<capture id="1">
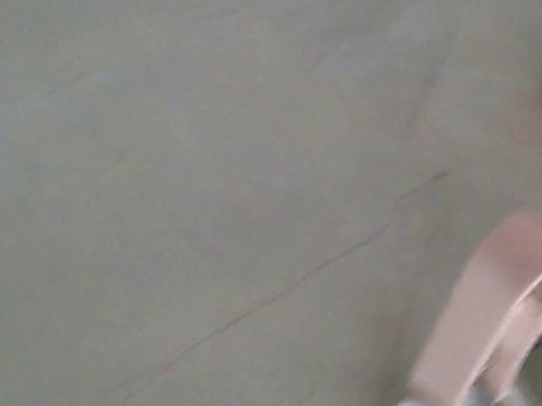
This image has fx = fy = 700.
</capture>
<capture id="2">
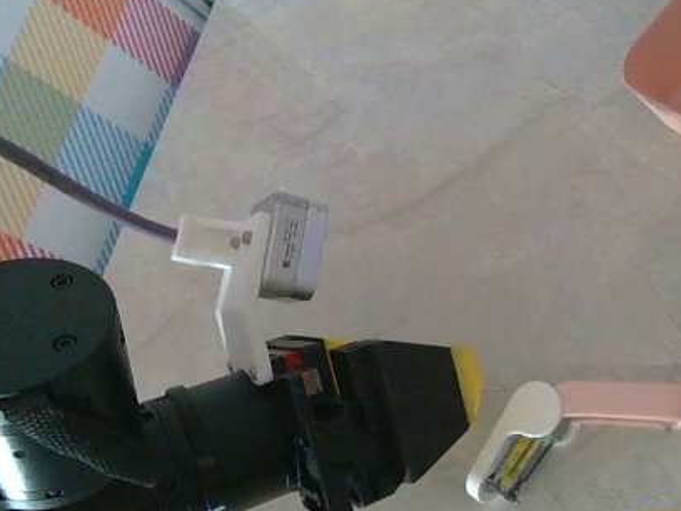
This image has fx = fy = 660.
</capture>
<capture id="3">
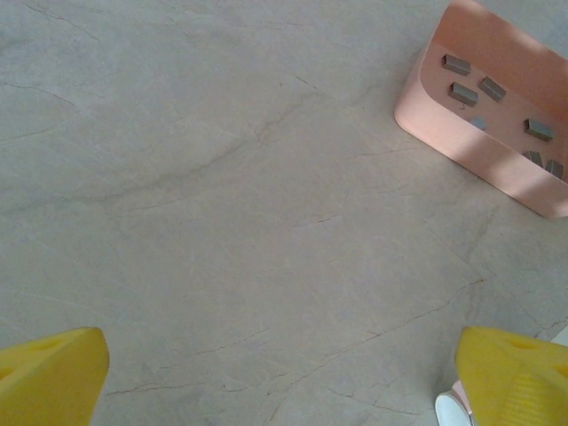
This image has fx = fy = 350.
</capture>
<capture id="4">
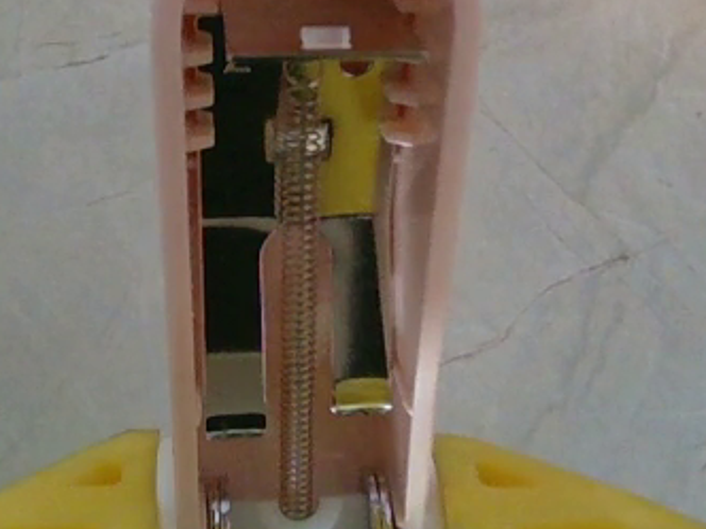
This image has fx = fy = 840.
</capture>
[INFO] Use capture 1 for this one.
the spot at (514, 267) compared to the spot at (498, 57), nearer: the spot at (514, 267)
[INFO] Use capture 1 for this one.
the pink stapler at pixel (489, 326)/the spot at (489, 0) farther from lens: the spot at (489, 0)
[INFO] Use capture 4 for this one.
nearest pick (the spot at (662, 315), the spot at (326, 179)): the spot at (326, 179)
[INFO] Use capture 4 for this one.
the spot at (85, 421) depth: 148 millimeters
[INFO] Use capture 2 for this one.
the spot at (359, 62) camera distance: 568 millimeters
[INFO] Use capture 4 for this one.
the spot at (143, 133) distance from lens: 159 millimeters
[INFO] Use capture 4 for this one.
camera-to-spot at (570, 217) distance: 193 millimeters
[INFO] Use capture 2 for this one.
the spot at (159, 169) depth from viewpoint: 756 millimeters
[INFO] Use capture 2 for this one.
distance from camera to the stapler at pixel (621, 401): 293 millimeters
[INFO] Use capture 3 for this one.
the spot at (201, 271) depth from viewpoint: 204 millimeters
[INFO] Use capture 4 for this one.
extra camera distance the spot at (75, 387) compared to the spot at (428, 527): 68 millimeters
